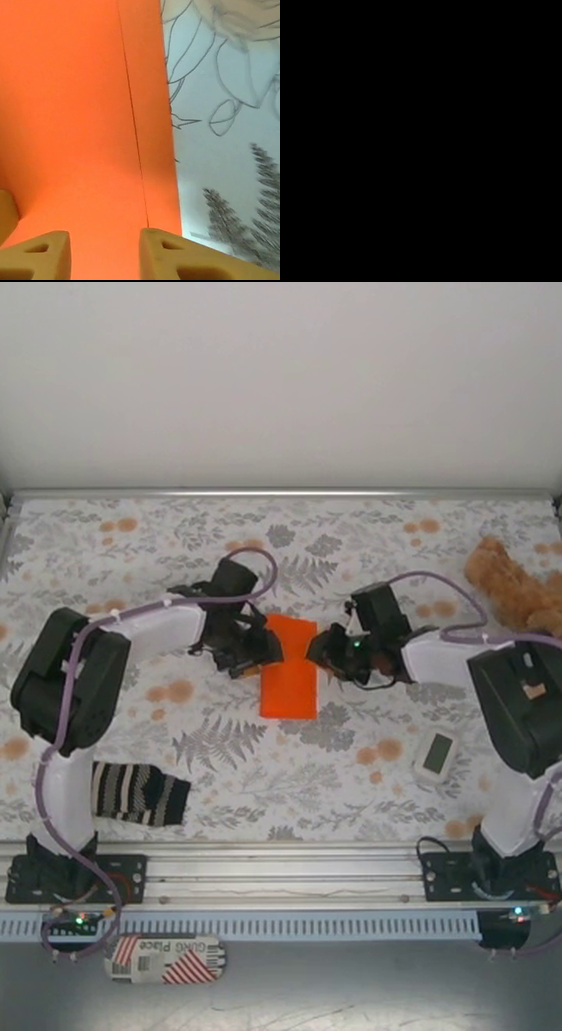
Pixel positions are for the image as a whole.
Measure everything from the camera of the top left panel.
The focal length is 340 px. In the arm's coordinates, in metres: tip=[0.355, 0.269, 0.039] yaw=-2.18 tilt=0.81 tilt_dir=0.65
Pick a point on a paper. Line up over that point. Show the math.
Paper: pixel (60, 90)
Spot straight below the gripper: (156, 216)
Offset right in the picture ≈ -0.040 m
Offset up in the picture ≈ 0.038 m
Picture right, in the arm's axes = (cos(yaw), sin(yaw)) = (cos(-2.18), sin(-2.18)) = (-0.572, -0.820)
Picture up, in the arm's axes = (-sin(yaw), cos(yaw)) = (0.820, -0.572)
Move = offset right × picture right + offset up × picture up = -0.040 × (-0.572, -0.820) + 0.038 × (0.820, -0.572) = (0.054, 0.011) m
Goal = tip + move = (0.355, 0.269) + (0.054, 0.011) = (0.409, 0.280) m
Distance to move = √(0.054² + 0.011²) = 0.055 m
Lined up before the move (within 0.02 m)? 0.055 ≥ 0.02, so no
